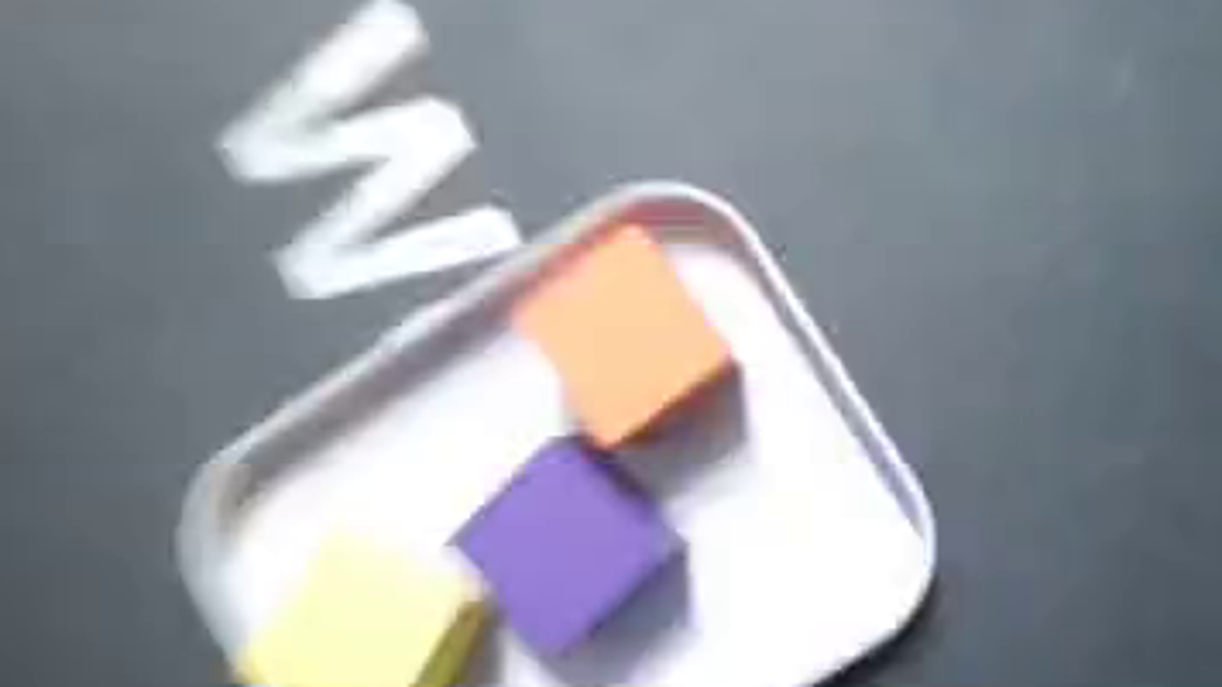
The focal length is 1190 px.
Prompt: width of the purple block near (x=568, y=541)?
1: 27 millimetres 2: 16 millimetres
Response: 1

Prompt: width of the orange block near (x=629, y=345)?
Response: 23 millimetres.

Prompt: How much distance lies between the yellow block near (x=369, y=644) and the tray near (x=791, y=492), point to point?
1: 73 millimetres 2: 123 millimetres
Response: 1

